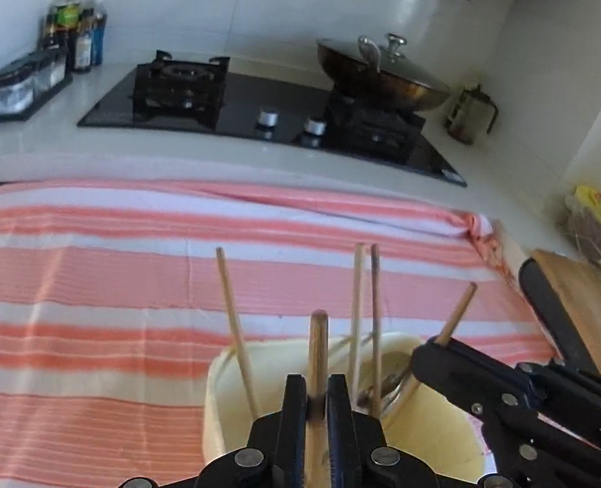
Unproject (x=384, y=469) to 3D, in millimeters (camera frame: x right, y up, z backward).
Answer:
(18, -49, -67)

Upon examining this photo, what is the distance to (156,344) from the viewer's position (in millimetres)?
315

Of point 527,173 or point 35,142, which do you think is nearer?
point 35,142

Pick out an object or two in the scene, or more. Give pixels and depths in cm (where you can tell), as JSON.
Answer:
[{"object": "cutting board", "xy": [592, 316], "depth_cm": 44.6}, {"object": "gas hob", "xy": [258, 110]}, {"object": "lidded wok", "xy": [381, 74], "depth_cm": 61.4}, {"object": "cream utensil holder", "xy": [433, 433], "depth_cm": 21.6}, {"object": "slanted chopstick", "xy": [458, 312]}]

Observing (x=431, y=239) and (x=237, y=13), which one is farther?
(x=237, y=13)

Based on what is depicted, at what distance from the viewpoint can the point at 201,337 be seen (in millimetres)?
335

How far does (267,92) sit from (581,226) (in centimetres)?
79.6

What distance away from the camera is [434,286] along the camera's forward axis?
49.6cm

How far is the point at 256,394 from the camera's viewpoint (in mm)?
205

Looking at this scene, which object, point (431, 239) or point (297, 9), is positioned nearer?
point (431, 239)

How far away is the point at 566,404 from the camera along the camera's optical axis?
0.116 metres

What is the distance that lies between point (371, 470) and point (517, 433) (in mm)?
67

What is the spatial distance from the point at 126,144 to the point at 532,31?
1.078 m

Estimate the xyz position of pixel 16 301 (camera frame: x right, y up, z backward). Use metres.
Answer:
(-0.308, -0.049, -0.301)

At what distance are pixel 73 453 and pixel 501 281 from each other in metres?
0.646

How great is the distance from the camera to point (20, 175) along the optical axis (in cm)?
42.4

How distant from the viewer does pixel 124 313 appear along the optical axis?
332 millimetres

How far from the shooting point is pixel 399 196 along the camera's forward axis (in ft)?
1.878
